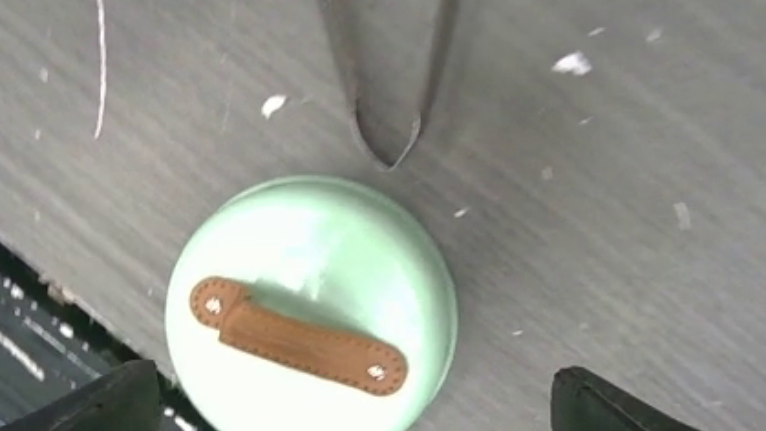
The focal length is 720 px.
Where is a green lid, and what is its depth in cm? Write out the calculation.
Location: (339, 273)
Edge pixels: (210, 218), (413, 421)
Apparent size = √((413 - 210)² + (421 - 218)²) = 287 px
Real size ≈ 10.3 cm
Distance from the camera = focal length · real size / apparent size = 720 · 10.3 / 287 = 25.8 cm
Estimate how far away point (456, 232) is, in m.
0.264
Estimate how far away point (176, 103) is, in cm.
27.2
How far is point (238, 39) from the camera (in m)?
0.262
